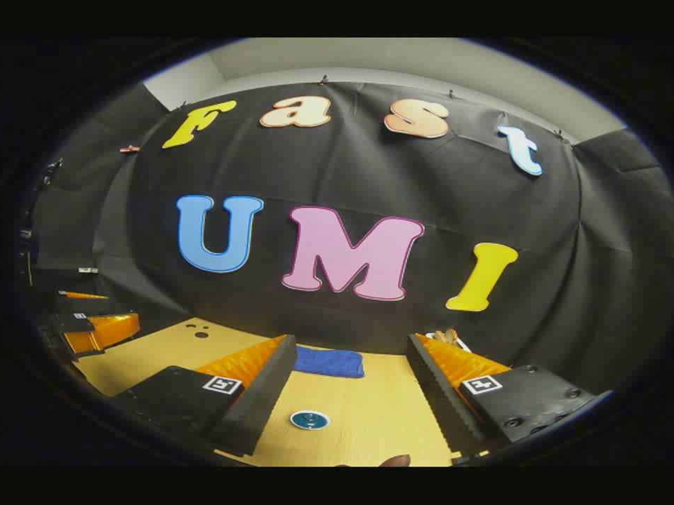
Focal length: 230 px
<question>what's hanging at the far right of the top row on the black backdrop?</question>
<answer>It's a light blue and white cutout of the letter t.</answer>
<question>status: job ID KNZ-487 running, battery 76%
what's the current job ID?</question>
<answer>The job ID is KNZ-487.</answer>
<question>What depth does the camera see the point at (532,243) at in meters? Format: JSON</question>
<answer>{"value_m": 0.586}</answer>
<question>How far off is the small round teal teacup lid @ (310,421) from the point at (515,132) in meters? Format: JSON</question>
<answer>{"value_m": 1.299}</answer>
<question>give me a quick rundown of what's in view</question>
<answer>A fisheye view past two black and orange gripper fingers shows a light wood table with a blue cloth and a small round teal item, in front of a black backdrop with colorful letters spelling Fast UMI.</answer>
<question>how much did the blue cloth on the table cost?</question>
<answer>I can't tell the cloth's price from a photo.</answer>
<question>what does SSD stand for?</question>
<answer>solid-state drive</answer>
